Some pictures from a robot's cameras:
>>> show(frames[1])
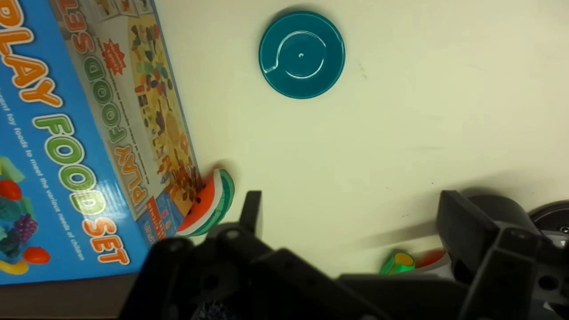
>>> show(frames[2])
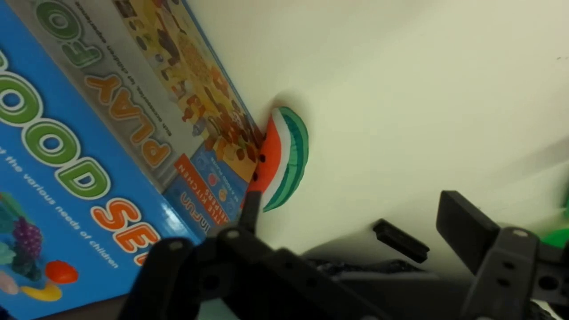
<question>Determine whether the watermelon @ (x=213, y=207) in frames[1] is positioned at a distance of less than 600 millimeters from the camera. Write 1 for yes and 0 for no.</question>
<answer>1</answer>
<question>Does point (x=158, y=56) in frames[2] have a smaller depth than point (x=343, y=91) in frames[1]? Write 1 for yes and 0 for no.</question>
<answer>1</answer>
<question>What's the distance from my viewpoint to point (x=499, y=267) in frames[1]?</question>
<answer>91 millimeters</answer>
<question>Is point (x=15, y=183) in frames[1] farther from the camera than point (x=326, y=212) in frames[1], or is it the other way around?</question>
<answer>point (x=326, y=212) in frames[1]</answer>
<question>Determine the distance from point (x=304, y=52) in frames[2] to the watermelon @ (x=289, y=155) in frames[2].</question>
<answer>95 millimeters</answer>
